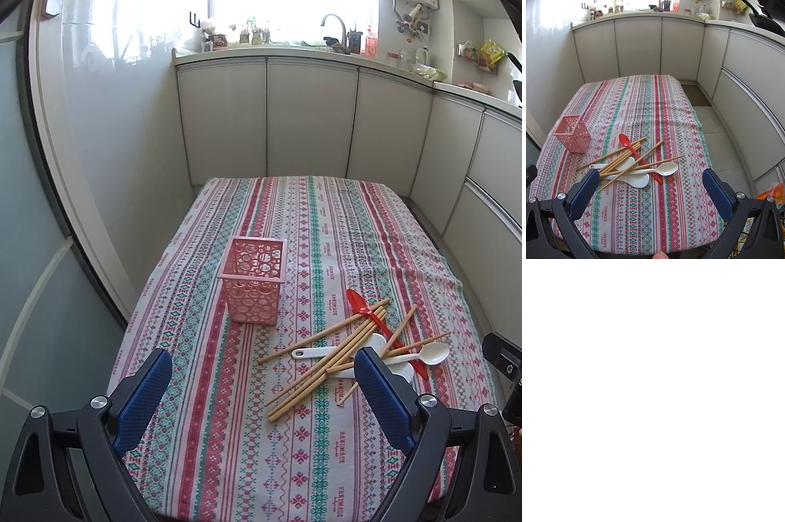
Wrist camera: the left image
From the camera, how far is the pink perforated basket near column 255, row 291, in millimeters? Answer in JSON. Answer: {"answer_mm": 294}
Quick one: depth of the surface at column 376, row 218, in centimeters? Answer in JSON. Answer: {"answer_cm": 56.2}
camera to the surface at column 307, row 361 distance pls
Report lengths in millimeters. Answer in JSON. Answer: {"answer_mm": 302}
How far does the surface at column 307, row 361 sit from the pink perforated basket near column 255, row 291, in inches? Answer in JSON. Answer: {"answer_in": 4.6}
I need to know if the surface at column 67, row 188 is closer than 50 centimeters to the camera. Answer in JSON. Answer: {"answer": true}
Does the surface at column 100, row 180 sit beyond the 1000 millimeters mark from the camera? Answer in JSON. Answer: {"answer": false}
